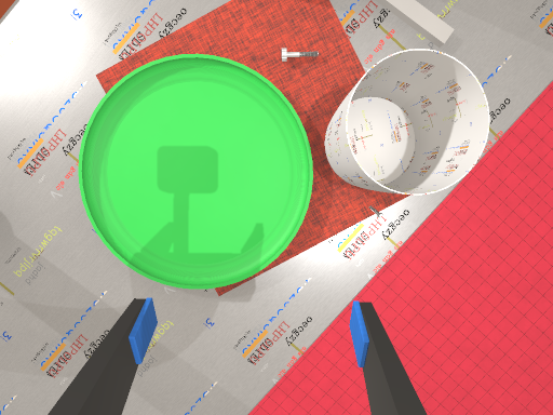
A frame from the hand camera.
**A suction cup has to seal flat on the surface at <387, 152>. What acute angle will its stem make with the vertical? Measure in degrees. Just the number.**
0

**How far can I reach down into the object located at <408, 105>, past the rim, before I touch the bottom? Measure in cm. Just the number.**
13.9

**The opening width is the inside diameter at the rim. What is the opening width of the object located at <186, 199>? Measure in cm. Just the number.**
26.6

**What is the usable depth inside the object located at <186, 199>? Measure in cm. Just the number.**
1.5

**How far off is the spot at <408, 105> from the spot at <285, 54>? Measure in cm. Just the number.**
15.4

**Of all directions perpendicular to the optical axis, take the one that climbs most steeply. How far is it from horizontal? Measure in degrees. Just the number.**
4

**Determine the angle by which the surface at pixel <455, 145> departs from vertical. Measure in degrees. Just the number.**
1

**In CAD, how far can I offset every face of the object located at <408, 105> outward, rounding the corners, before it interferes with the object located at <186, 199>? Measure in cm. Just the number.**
1.9

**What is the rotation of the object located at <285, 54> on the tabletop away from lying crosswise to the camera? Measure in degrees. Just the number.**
2

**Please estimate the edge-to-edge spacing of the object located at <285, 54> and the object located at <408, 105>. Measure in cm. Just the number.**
6.4

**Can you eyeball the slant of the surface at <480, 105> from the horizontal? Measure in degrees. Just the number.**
90

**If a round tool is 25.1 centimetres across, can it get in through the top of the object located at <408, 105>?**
No.

